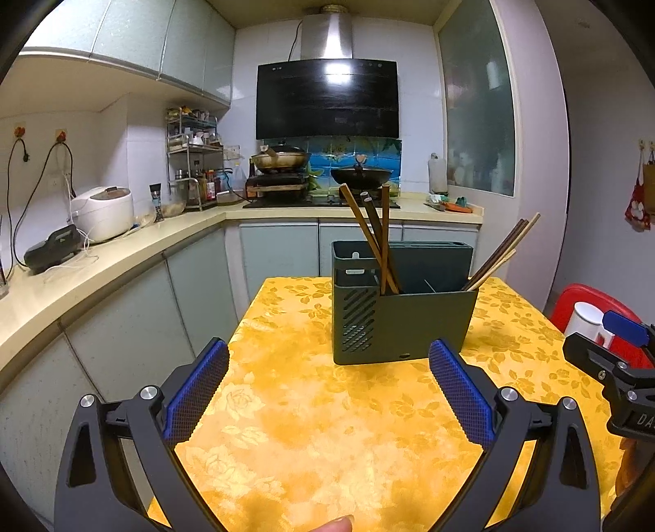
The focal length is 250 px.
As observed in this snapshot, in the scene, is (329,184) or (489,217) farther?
(329,184)

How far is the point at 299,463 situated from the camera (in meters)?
0.204

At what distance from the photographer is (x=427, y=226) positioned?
1.039 metres

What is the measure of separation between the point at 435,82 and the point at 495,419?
72.87 inches

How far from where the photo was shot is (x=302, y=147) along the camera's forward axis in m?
1.451

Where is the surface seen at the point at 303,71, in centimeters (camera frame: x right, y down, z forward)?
(-14.0, -118.3, 114.4)

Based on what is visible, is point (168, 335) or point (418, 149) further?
point (418, 149)

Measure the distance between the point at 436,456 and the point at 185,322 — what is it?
86.4 centimetres

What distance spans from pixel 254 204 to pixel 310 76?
84.8cm

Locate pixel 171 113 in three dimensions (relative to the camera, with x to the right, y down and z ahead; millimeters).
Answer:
(-818, -834, 951)

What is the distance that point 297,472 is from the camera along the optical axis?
19.3cm

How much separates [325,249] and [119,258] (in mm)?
819

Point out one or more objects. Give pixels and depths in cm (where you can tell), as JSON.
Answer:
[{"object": "kitchen counter", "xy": [103, 262]}, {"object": "rice cooker", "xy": [103, 213]}, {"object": "dark green utensil holder", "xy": [404, 314], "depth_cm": 31.9}, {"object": "yellow flowered tablecloth", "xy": [327, 430], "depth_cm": 24.6}]

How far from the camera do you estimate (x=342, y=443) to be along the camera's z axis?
22.9 cm

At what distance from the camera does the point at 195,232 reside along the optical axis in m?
0.835

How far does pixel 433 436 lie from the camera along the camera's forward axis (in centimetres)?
22.4

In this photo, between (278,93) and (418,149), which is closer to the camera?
(278,93)

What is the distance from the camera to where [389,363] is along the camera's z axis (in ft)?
1.148
